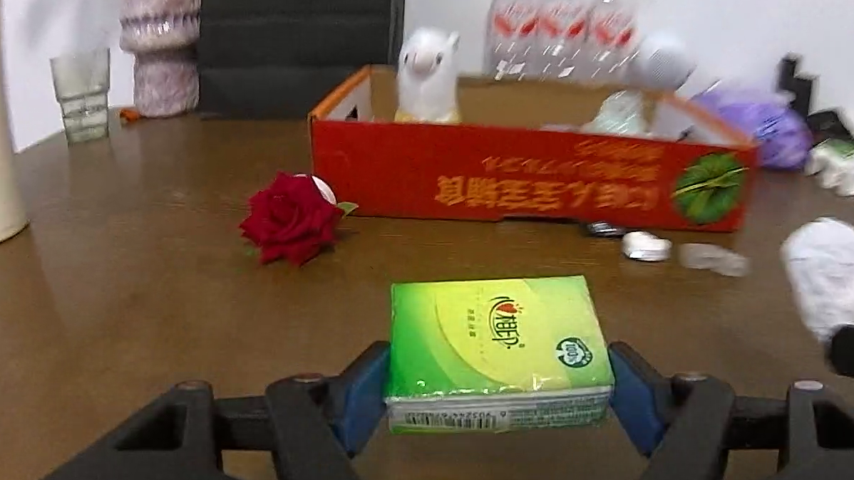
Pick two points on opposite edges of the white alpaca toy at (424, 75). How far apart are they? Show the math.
True size ~ 5.1 cm
Opposite edges: (396, 75), (457, 77)
Apparent size = sqrt((457 - 396)**2 + (77 - 75)**2) = 61 px
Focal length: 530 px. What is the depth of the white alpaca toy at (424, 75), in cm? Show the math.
Distance = focal length * true size / apparent size = 530 * 5.1 / 61 = 44.3 cm
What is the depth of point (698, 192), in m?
0.37
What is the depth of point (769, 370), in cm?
23.6
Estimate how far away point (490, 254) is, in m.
0.33
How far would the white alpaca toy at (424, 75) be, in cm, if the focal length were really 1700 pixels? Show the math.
Distance = focal length * true size / apparent size = 1700 * 5.1 / 61 = 142.1 cm
